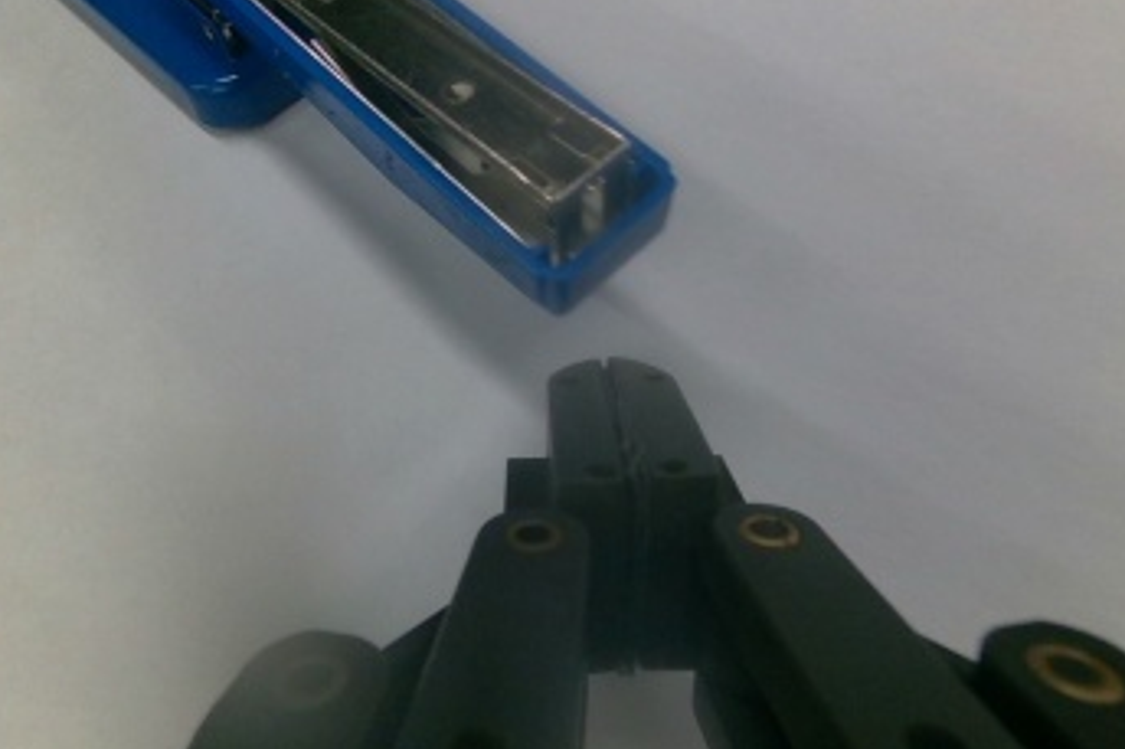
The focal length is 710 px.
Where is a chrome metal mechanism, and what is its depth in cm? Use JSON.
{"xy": [521, 145], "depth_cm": 9.3}
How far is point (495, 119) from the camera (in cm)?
9.5
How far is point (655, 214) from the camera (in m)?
0.096
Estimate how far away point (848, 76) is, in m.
0.141
